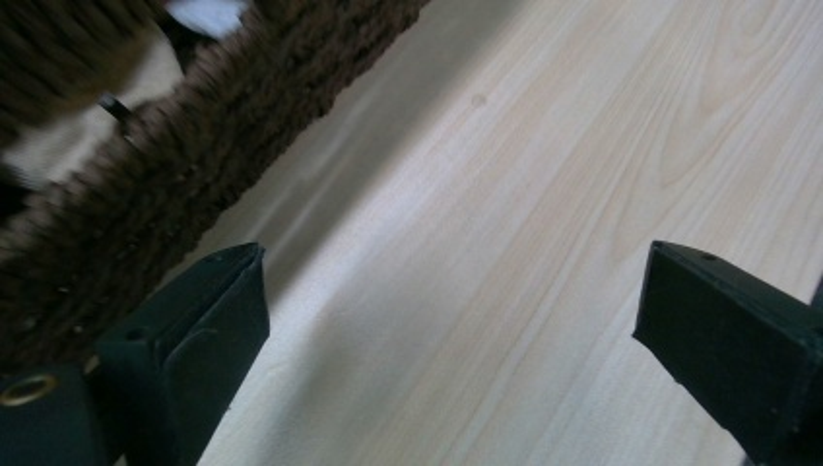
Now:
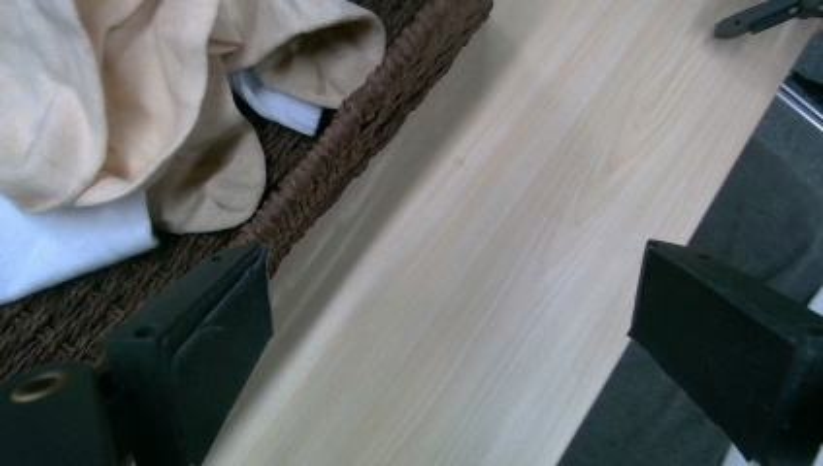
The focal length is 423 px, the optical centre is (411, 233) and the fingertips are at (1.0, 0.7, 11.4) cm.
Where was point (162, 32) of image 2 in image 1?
out of view
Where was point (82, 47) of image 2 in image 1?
out of view
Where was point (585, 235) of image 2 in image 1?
[680, 203]
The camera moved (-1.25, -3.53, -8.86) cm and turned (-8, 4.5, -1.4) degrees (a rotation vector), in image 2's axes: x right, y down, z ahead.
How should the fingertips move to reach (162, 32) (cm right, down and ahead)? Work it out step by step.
Match in image 1: out of view, so can't triangulate
Depth ≈ 18.4 cm
Right of the camera ≈ -11.0 cm
Down from the camera ≈ -8.9 cm
From the fingertips = (right, down, depth) - fingertips = (-11.0, -8.9, 18.4) - (1.0, 0.7, 11.4) = (-12.0, -9.6, 7.0) cm
Between the fingers? no
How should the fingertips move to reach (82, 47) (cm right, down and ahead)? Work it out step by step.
Match in image 1: out of view, so can't triangulate
Depth ≈ 17.5 cm
Right of the camera ≈ -13.8 cm
Down from the camera ≈ -7.8 cm
From the fingertips = (right, down, depth) - fingertips = (-13.8, -7.8, 17.5) - (1.0, 0.7, 11.4) = (-14.8, -8.5, 6.1) cm
Between the fingers? no
